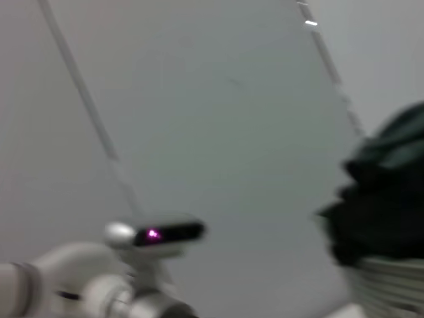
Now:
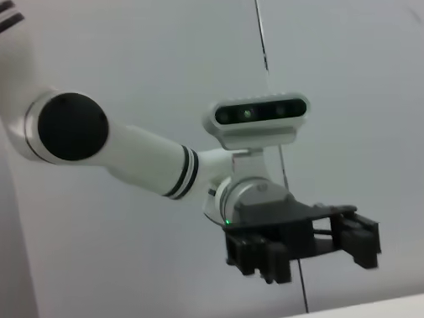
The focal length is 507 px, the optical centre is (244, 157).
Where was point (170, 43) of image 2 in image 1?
[11, 166]
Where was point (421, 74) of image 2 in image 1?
[258, 135]
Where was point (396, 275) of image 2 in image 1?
out of view
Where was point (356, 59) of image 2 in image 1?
[198, 136]
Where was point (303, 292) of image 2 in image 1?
out of view
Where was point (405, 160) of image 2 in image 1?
[267, 214]
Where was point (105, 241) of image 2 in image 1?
out of view
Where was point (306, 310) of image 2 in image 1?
out of view
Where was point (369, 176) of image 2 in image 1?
[241, 238]
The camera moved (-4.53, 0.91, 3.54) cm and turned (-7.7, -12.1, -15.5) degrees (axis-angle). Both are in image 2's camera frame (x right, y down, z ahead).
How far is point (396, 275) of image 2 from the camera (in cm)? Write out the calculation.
Same point in image 1: out of view, so can't triangulate
Estimated depth ≈ 78.3 cm
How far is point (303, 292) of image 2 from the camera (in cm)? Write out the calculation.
Same point in image 1: out of view, so can't triangulate
Estimated depth ≈ 76.8 cm
